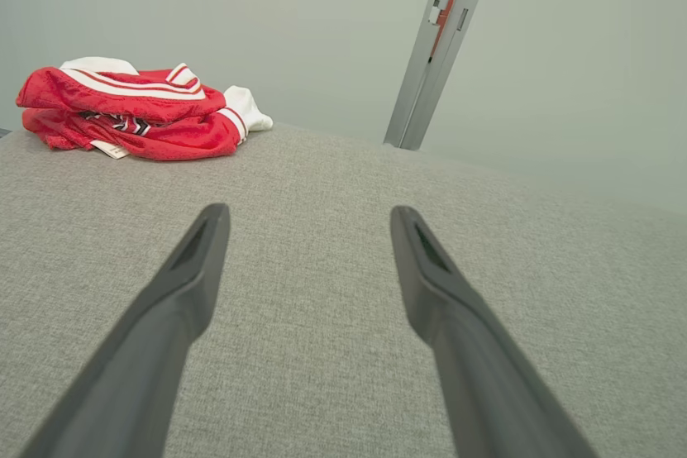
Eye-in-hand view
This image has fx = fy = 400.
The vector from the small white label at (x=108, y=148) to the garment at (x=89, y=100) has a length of 4.2cm.
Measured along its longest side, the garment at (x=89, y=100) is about 22.8cm.
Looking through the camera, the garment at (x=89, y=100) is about 33.3cm away.
